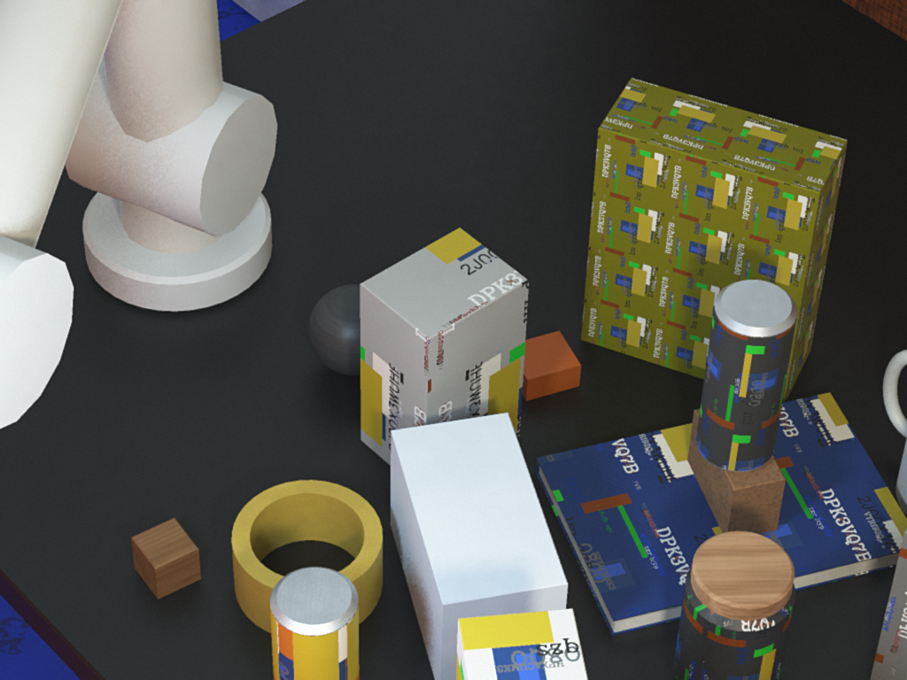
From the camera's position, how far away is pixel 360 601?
158.2 centimetres

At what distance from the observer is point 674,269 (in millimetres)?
1711

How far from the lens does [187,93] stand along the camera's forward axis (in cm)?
170.2

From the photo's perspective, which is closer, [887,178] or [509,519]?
[509,519]

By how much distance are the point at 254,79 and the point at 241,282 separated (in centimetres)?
26.7

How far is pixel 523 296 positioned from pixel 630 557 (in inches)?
7.52

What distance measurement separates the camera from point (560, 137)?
1.968 metres

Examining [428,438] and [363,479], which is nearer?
[428,438]

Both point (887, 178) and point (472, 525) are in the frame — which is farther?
point (887, 178)

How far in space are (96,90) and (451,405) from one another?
1.184 ft

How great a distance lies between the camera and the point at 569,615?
134.1cm

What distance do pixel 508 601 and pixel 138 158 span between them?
1.501 ft

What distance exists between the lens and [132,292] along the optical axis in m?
1.800

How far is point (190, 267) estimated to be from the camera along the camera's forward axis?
1.793 meters

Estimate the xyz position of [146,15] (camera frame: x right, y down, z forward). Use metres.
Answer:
(-0.211, -0.223, 1.647)

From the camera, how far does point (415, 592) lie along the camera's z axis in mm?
1591

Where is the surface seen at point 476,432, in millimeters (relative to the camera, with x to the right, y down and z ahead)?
(16, 61, 1595)

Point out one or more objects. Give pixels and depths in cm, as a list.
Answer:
- jar (735,610): 144.8 cm
